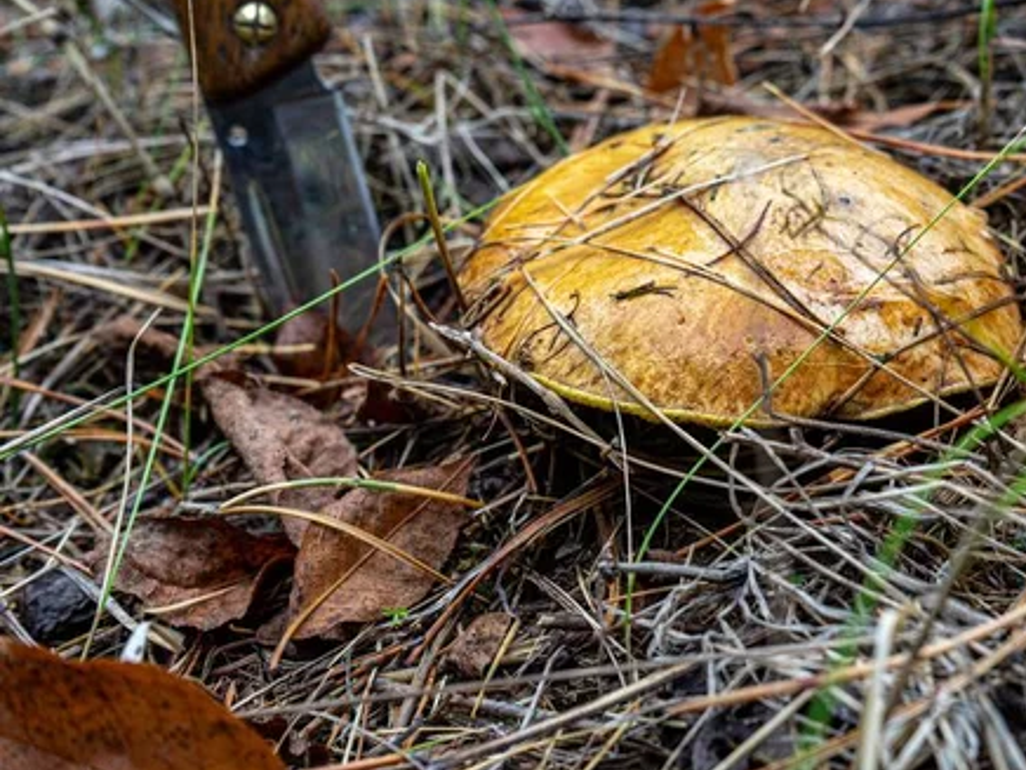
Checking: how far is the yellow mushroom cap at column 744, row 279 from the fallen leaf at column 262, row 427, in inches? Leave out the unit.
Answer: 3.7
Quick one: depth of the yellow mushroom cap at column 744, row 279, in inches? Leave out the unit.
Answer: 10.3
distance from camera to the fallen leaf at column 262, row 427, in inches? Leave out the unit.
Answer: 11.8
